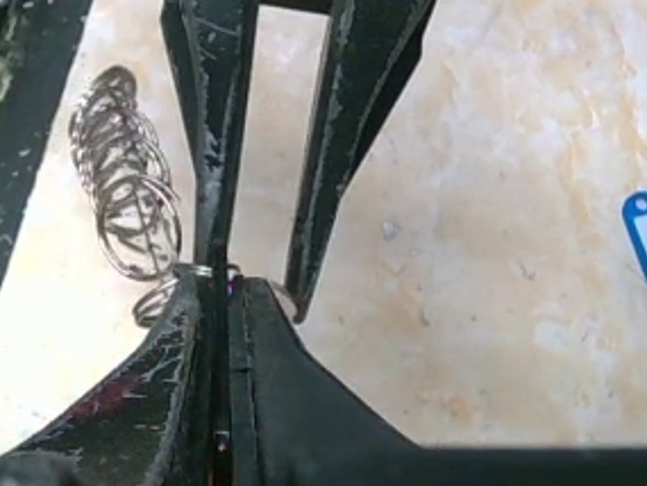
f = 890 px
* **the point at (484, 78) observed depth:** 442 millimetres
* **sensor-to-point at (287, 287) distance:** 177 millimetres
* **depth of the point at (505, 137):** 437 millimetres
